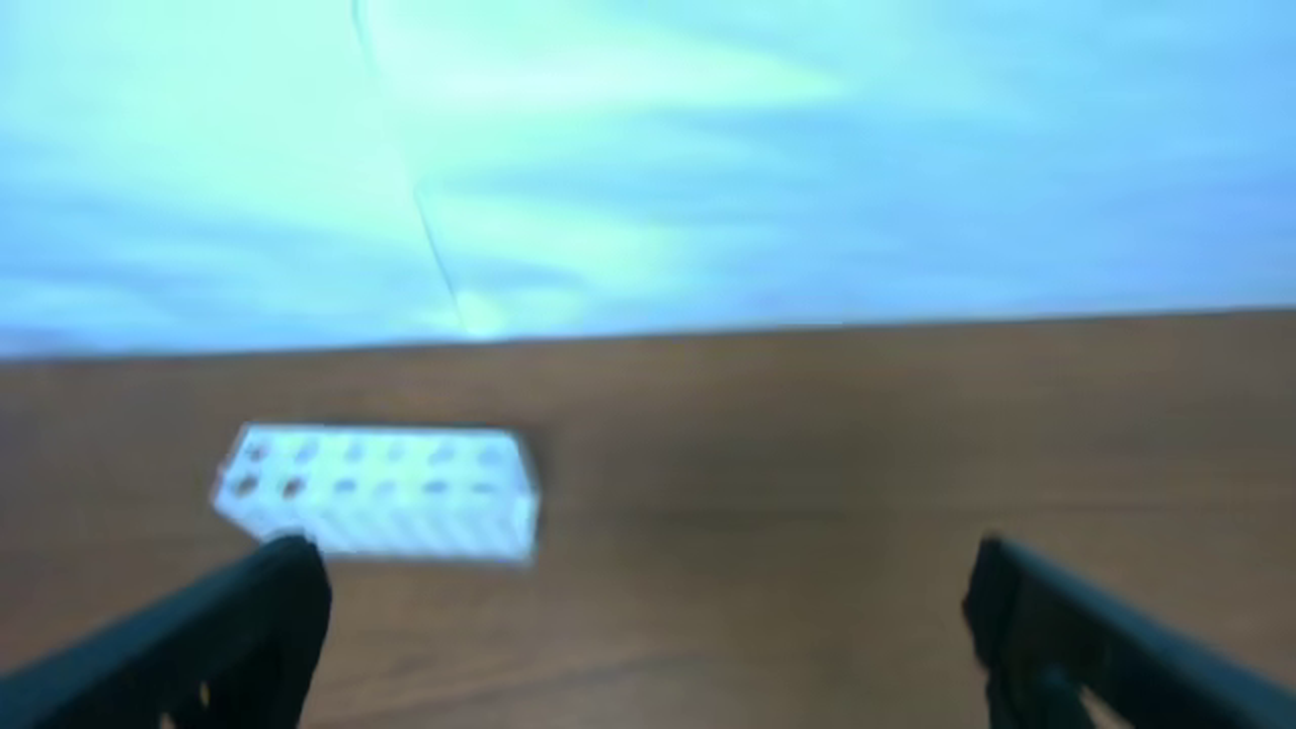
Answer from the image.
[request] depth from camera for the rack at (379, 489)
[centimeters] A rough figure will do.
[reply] 40
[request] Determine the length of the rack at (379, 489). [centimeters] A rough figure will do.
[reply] 19
